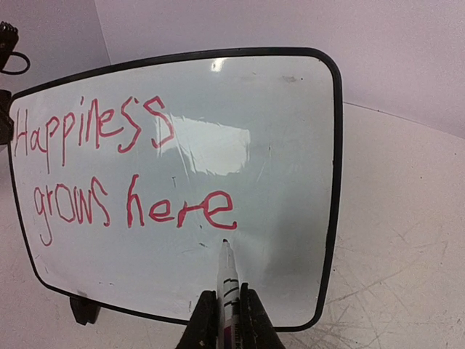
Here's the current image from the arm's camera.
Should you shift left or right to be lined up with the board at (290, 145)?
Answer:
I'm going with right.
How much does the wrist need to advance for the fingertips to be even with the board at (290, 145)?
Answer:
0.080 m more.
